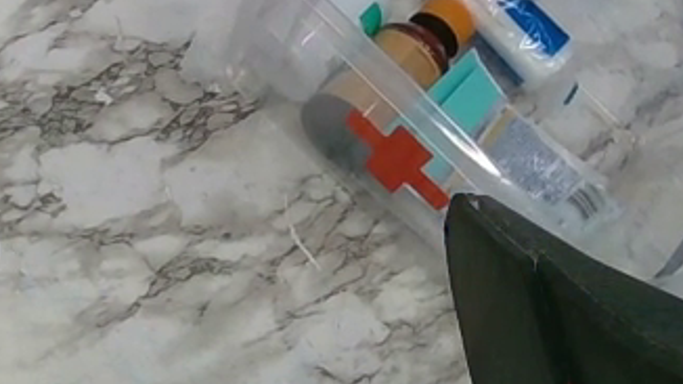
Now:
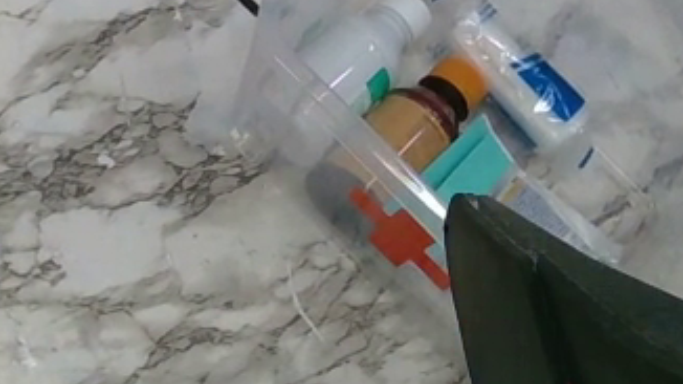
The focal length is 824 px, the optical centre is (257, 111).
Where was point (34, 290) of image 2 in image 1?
[35, 222]
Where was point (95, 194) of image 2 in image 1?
[93, 129]
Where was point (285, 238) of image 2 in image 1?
[282, 171]
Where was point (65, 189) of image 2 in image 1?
[64, 125]
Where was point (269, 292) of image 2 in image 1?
[266, 224]
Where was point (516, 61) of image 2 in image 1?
[502, 0]
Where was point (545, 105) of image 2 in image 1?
[531, 42]
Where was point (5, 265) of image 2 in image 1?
[6, 200]
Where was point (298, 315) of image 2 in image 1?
[295, 246]
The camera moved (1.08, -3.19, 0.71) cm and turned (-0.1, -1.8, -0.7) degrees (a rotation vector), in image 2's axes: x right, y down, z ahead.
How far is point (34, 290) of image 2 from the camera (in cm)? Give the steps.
Match in image 1: (35, 222)
Lens distortion: small
Without the rotation = (35, 222) rotated by (0.1, 1.8, 0.7) degrees = (61, 217)
Parallax in y = 217 - 290 = -73 px
Pixels from centre = 217 - 111 = 106 px
Depth = (focal length * move down - pixels from centre * move ahead) / parallax = (824 * (-3.19) - 106 * 0.71) / (-73) = (-2628.56 - 75.26) / (-73) = -2703.82 / (-73) = 37.0 cm
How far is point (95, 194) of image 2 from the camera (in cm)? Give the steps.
Match in image 1: (93, 129)
Lens distortion: small
Without the rotation = (93, 129) rotated by (0.1, 1.8, 0.7) degrees = (120, 126)
Parallax in y = 126 - 194 = -68 px
Pixels from centre = 126 - 111 = 15 px
Depth = (focal length * move down - pixels from centre * move ahead) / parallax = (824 * (-3.19) - 15 * 0.71) / (-68) = (-2628.56 - 10.65) / (-68) = -2639.21 / (-68) = 38.8 cm
